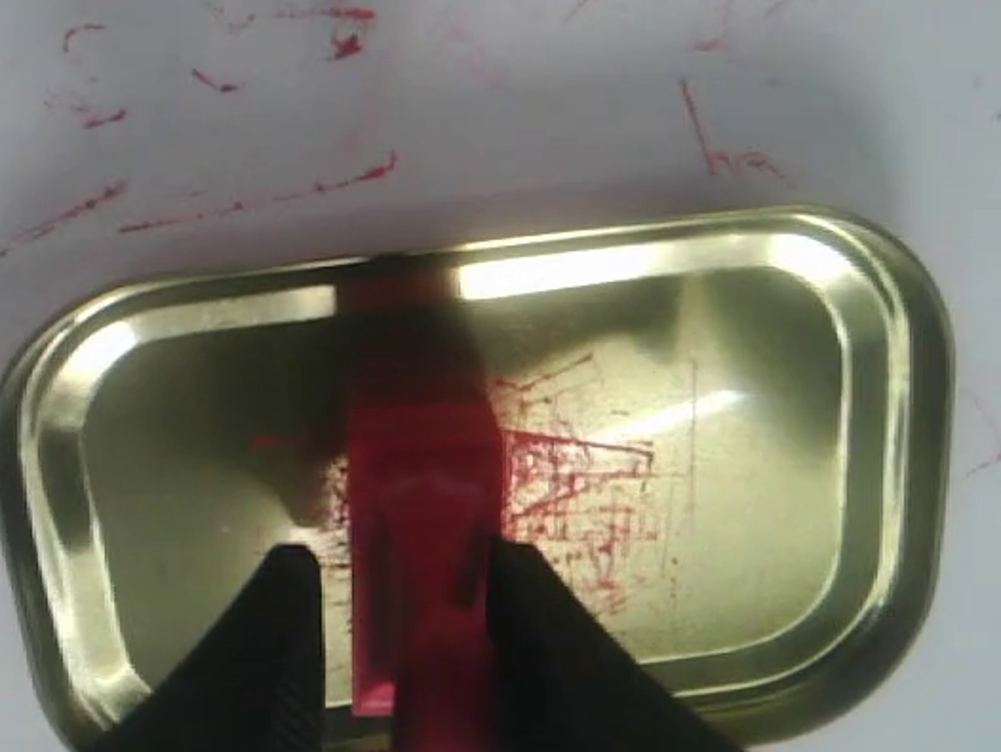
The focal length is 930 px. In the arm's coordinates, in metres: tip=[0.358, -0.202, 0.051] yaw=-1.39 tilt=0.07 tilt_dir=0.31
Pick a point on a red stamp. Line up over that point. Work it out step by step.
Red stamp: pixel (421, 497)
Going straight down, the gripper lands at: (402, 610)
Gap right in the image ≈ 0.003 m
Gap up in the image ≈ 0.014 m
Image right, in the arm's axes = (cos(yaw), sin(yaw)) = (cos(-1.39), sin(-1.39)) = (0.180, -0.984)
Image up, in the arm's axes = (-sin(yaw), cos(yaw)) = (0.984, 0.180)
Move = gap right · image right + gap up · image up = 0.003 · (0.180, -0.984) + 0.014 · (0.984, 0.180) = (0.014, 0.000) m
Goal = tip + move = (0.358, -0.202) + (0.014, 0.000) = (0.372, -0.202) m
Distance to move = √(0.014² + 0.000²) = 0.014 m
Lined up already (within 0.02 m)? 0.014 < 0.02, so yes
